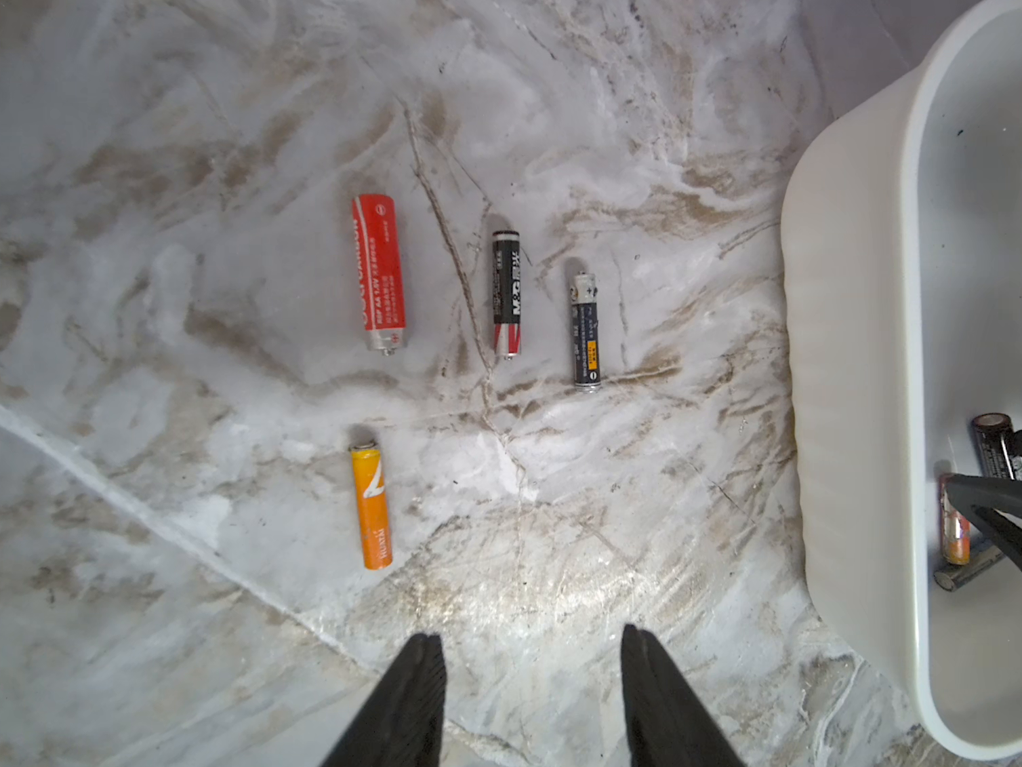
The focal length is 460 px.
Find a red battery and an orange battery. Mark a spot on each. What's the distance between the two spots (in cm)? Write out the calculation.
Red battery: at (373, 208), depth ≈ 14.9 cm
Orange battery: at (369, 474), depth ≈ 16.3 cm
Difference across the image ≈ 8.4 cm
Depth difference = 16.3 - 14.9 = 1.4 cm
Straight-line distance = √(difference across the image² + depth difference²) = √(8.4² + 1.4²) = 8.5 cm
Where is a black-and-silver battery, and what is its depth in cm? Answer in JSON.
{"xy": [581, 285], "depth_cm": 17.3}
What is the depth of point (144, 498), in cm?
15.6
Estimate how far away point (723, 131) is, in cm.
18.6
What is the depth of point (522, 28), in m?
0.164
